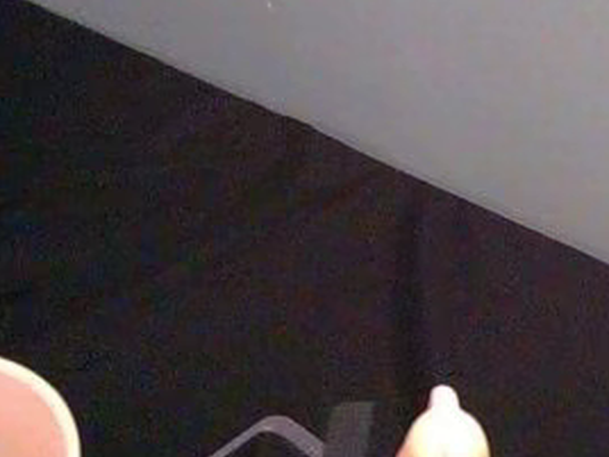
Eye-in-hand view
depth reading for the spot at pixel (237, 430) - 40 centimetres
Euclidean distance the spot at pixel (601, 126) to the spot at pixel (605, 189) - 4 centimetres
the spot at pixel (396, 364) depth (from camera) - 42 centimetres
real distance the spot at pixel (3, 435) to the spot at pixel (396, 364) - 17 centimetres
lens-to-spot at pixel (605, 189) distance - 46 centimetres
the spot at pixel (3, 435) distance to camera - 33 centimetres
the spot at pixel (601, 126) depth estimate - 45 centimetres
